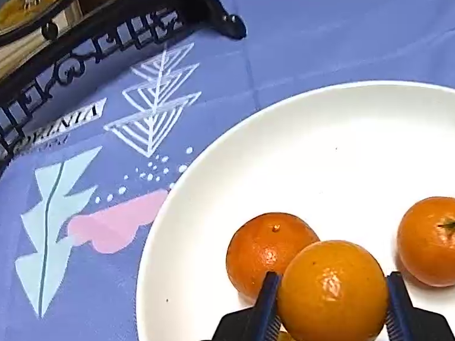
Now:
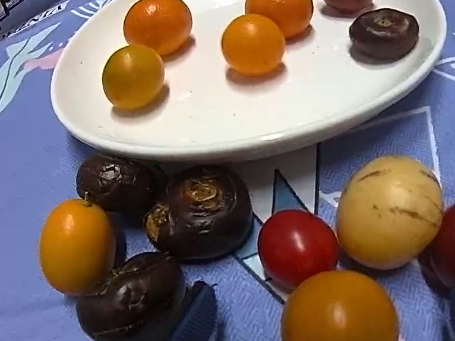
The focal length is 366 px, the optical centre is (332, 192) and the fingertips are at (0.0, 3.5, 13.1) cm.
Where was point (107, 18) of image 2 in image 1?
[183, 214]
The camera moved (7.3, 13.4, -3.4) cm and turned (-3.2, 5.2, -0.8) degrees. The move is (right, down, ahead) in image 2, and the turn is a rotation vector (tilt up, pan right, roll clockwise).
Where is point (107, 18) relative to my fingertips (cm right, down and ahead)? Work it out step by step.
Same point in image 1: (183, 214)
Lens distortion: too large to triangulate
Depth by eye: about 22.1 cm
Right of the camera: about -17.5 cm
Down from the camera: about -13.5 cm
Offset = (right, down, depth) - fingertips = (-17.5, -13.5, 22.1) - (0.0, 3.5, 13.1) = (-17.5, -17.0, 9.0) cm
Between the fingers? no
